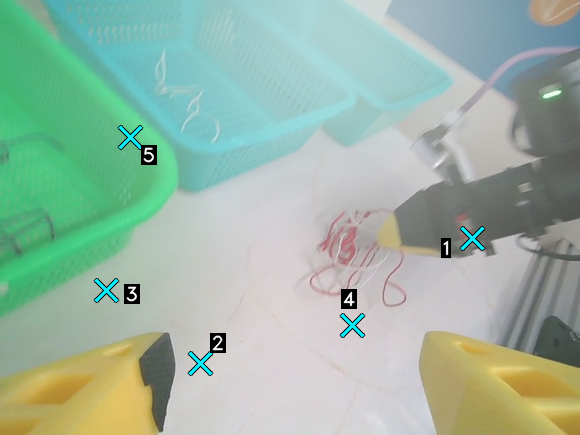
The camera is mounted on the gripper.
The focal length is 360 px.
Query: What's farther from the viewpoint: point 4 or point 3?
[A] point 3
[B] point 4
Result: B
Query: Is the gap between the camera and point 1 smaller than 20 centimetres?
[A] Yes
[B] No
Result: B
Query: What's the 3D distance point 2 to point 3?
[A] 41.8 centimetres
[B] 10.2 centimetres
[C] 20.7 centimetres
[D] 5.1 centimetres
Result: B
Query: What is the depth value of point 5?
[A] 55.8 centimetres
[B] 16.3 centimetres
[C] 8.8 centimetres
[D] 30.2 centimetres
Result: D
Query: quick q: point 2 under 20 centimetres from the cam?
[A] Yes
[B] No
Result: B
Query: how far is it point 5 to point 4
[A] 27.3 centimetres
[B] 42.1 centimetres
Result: A
